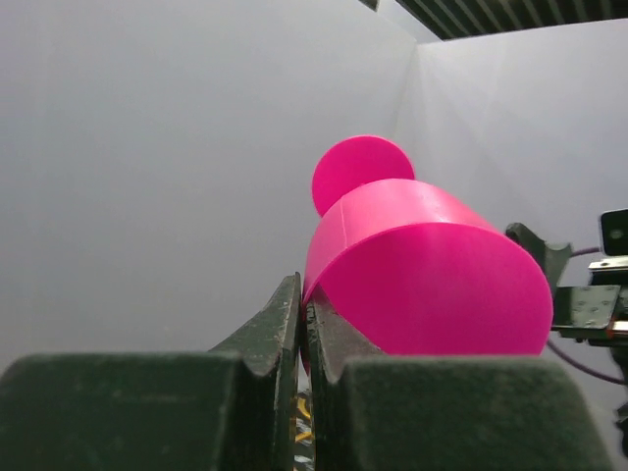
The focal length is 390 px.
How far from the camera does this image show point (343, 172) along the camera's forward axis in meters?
0.269

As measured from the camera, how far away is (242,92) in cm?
72.3

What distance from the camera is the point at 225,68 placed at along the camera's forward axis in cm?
68.5

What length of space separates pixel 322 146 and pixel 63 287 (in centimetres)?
60.1

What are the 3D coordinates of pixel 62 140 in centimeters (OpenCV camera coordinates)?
(-34.1, -13.6, 53.1)

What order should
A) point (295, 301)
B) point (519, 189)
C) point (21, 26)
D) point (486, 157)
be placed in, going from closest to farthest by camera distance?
point (295, 301) → point (21, 26) → point (519, 189) → point (486, 157)

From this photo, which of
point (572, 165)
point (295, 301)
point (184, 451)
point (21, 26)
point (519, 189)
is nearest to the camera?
point (184, 451)

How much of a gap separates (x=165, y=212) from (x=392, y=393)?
68.2 cm

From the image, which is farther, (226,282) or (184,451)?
(226,282)

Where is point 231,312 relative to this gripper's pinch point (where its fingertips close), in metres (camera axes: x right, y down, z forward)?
(-0.158, 0.138, 0.664)

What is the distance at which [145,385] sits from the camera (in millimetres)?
32

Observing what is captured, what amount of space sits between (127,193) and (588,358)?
36.11 inches

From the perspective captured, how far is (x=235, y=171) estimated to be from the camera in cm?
75.3

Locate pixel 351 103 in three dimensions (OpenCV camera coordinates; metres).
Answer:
(0.111, -0.332, 0.947)

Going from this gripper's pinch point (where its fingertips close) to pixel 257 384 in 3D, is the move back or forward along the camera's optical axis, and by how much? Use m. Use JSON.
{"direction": "back", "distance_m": 0.105}

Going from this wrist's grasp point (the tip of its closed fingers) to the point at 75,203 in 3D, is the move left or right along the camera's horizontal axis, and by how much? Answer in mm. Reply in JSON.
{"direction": "left", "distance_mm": 337}

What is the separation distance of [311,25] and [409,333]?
0.799 metres

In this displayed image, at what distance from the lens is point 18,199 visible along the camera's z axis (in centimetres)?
50.7

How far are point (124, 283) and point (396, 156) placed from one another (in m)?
0.536

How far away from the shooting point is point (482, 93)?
2.894ft

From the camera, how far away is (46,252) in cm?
54.4

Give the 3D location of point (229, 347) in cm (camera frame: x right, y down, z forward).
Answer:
(-1.7, 2.3, 8.2)

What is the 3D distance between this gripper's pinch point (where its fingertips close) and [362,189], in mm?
46

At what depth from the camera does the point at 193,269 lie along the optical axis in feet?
2.386

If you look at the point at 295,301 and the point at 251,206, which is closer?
the point at 295,301

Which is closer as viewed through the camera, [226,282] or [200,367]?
[200,367]

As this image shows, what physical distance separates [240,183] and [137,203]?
8.24 inches
